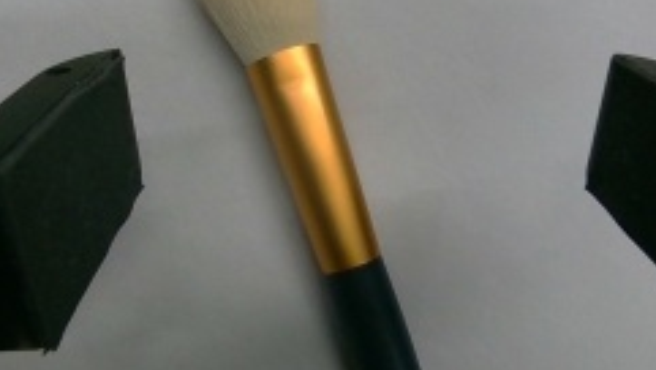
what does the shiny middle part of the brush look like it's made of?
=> gold-coloured metal
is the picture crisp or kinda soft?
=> it's a bit soft and grainy, with fairly dim lighting.
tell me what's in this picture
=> a brush with pale bristles, a shiny gold-coloured collar and a dark handle lies on a plain grey surface between two black gripper fingers.
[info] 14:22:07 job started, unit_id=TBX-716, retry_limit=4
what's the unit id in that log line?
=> TBX-716
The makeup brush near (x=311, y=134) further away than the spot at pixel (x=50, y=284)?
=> yes
